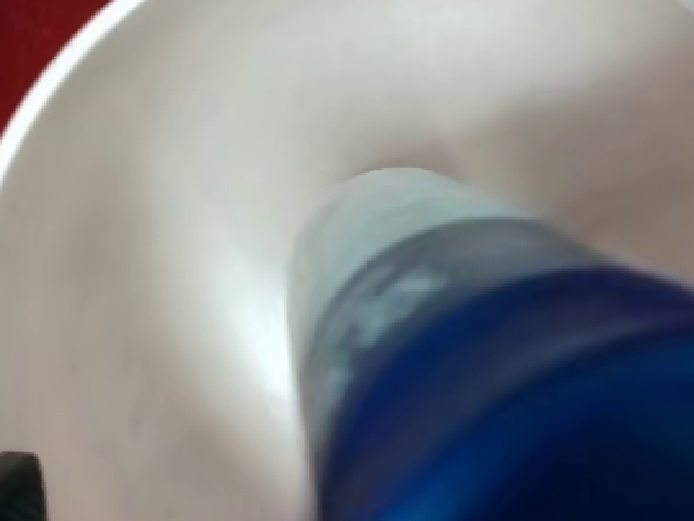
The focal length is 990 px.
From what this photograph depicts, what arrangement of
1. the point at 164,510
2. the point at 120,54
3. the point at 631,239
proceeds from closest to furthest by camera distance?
the point at 120,54, the point at 164,510, the point at 631,239

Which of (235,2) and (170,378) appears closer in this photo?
(235,2)

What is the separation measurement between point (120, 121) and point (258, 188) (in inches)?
1.74

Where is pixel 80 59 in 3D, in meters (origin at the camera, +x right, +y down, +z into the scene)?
(-0.045, -0.034, 0.171)

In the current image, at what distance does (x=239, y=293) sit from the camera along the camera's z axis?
0.771ft

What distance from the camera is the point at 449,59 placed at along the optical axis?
222mm

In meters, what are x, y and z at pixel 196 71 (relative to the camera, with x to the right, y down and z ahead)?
(-0.030, -0.038, 0.202)

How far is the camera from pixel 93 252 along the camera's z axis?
199mm

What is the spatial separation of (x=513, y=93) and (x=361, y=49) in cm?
3.5

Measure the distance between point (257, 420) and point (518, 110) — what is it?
0.10 metres

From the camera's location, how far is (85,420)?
192mm

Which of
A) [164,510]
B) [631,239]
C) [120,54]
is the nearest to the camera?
[120,54]

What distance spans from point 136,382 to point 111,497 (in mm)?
28

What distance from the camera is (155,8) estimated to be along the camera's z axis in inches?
7.03

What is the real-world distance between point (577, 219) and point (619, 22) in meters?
0.05

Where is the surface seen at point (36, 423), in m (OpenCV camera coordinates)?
(-0.055, 0.029, 0.177)

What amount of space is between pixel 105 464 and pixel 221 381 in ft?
0.15

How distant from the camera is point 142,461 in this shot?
204mm

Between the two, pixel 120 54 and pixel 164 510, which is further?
pixel 164 510

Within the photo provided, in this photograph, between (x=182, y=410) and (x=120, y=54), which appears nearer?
(x=120, y=54)

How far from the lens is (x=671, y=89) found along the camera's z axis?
0.642ft

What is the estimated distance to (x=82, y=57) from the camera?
171mm

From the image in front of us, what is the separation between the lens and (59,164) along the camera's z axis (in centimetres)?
18.1
